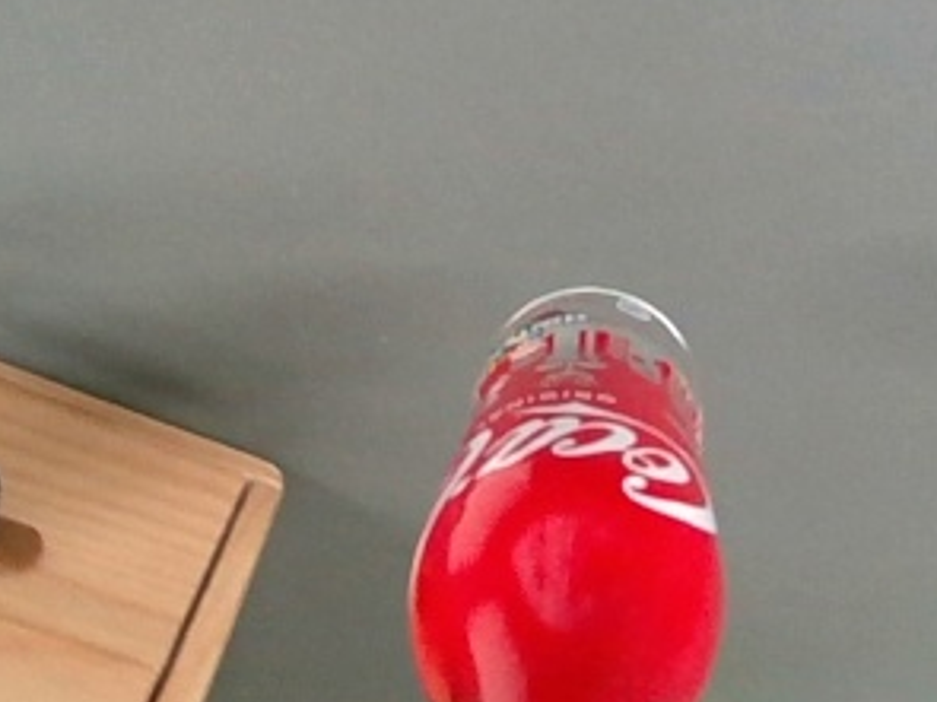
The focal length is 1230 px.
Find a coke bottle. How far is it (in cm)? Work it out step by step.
Location: (563, 567)
Edges: (420, 675), (709, 675)
Size in pixels = 709 - 420 = 289 px
Real size ≈ 4.3 cm
Distance = focal length · real size / size in pixels = 1230 · 4.3 / 289 = 18.3 cm
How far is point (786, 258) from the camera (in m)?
0.569
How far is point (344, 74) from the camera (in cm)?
52.0
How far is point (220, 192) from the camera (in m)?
0.539
